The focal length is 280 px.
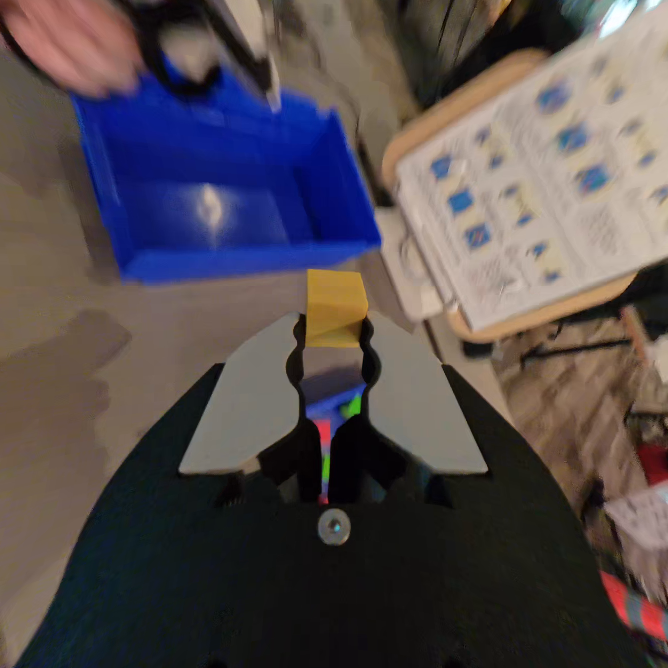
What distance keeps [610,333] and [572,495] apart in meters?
2.672

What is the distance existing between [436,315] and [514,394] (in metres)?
1.883

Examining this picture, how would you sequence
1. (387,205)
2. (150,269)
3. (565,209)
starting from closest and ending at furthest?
(150,269)
(565,209)
(387,205)

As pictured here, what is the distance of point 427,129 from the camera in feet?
1.334

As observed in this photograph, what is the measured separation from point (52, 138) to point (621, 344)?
2753 mm

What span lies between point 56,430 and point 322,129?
18.67 inches

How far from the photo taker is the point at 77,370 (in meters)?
0.256

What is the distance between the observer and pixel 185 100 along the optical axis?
0.174 metres

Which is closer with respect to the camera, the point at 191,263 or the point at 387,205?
the point at 191,263

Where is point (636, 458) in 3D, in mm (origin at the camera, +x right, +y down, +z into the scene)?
(3357, 1378, 3113)

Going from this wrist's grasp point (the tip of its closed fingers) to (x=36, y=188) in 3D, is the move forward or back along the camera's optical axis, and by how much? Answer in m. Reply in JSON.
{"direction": "forward", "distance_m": 0.128}

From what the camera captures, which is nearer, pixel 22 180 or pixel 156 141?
pixel 22 180

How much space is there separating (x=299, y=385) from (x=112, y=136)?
1.177 ft

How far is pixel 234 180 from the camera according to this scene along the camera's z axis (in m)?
0.393

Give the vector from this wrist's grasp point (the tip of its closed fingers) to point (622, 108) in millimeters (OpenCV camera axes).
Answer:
(354, -268, 199)

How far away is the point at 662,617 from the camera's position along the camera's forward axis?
121.7 centimetres

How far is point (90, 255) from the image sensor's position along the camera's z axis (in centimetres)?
28.3

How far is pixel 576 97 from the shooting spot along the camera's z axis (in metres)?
0.351

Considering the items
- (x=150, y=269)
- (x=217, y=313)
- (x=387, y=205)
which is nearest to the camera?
(x=150, y=269)

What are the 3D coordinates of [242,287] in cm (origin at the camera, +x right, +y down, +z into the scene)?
(-11.8, -6.0, 36.3)

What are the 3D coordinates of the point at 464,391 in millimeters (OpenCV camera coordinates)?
(39, 17, 84)

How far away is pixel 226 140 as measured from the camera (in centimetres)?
37.8

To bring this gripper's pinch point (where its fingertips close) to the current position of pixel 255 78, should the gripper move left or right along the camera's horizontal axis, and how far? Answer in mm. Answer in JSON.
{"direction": "left", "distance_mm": 40}

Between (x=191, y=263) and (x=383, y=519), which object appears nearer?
(x=383, y=519)

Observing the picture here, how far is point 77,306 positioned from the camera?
267 millimetres

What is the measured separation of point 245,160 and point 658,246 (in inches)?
21.88

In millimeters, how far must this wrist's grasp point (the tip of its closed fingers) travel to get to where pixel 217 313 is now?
239
